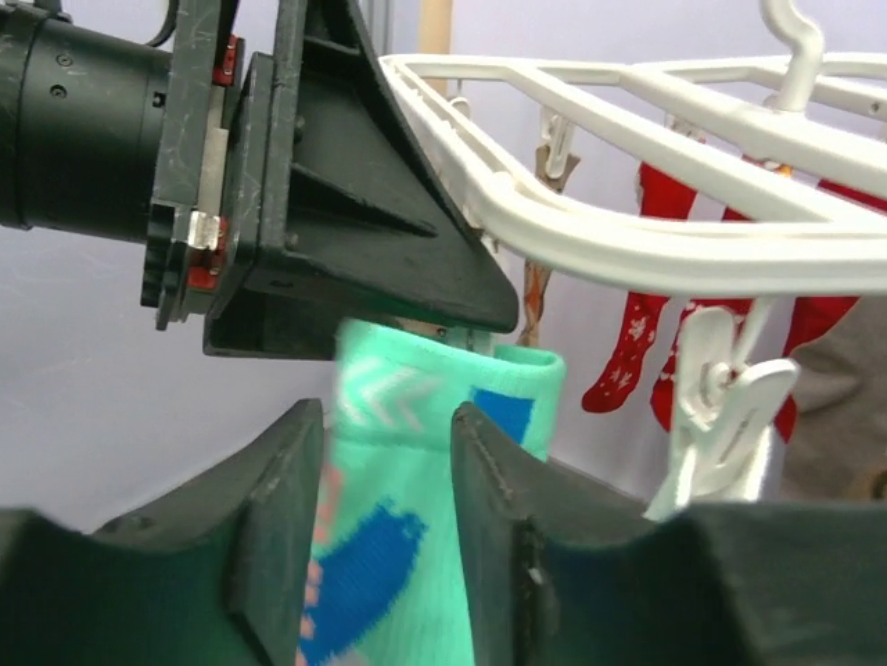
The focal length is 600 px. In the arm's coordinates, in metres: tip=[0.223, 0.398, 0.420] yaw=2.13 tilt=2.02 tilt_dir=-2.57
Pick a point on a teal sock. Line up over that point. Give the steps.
Teal sock: pixel (387, 595)
Where the gripper would land: (379, 530)
Gap right in the image ≈ 0.002 m
Gap up in the image ≈ -0.005 m
Image right, in the arm's axes = (cos(yaw), sin(yaw)) = (cos(2.13), sin(2.13)) = (-0.531, 0.848)
Image up, in the arm's axes = (-sin(yaw), cos(yaw)) = (-0.848, -0.531)
Move = gap right * image right + gap up * image up = 0.002 * (-0.531, 0.848) + (-0.005) * (-0.848, -0.531) = (0.003, 0.004) m
Target = tip + move = (0.223, 0.398) + (0.003, 0.004) = (0.226, 0.402) m
Length of the move = sqrt(0.003^2 + 0.004^2) = 0.005 m
Lined up before the move (within 0.02 m)? 0.005 < 0.02, so yes
